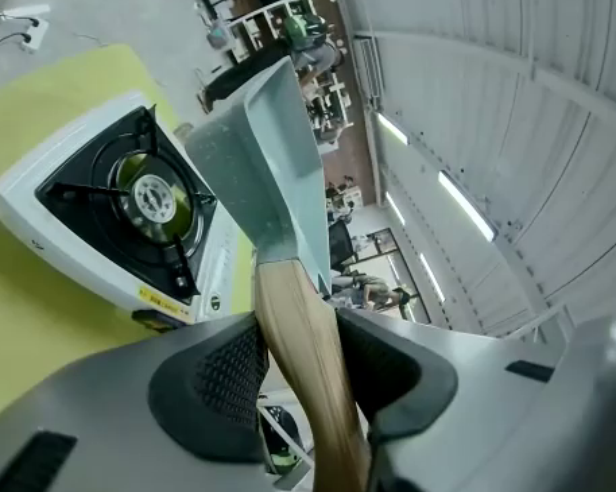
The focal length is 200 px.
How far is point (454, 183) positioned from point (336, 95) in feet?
10.150

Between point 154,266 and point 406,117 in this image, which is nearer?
point 154,266

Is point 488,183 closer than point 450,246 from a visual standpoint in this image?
Yes

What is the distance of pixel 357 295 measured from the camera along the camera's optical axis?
8.273 feet

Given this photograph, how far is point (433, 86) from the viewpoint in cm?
210.5

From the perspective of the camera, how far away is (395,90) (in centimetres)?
312.5

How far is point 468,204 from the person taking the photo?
212.7cm

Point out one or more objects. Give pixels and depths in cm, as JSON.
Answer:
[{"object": "black burner", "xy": [147, 197], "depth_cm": 21.5}]

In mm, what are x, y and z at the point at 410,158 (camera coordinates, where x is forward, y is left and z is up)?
(3865, -2223, 1821)

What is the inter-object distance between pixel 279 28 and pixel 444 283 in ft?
20.018

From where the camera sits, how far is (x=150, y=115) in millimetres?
214

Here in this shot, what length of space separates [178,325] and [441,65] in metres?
3.332

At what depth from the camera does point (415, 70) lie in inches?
88.33

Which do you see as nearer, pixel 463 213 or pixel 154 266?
pixel 154 266

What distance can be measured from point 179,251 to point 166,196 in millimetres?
82

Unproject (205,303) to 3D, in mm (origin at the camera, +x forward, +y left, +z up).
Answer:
(285, 151, -90)

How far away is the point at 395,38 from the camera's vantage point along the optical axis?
1933 mm

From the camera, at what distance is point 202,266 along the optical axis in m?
0.301
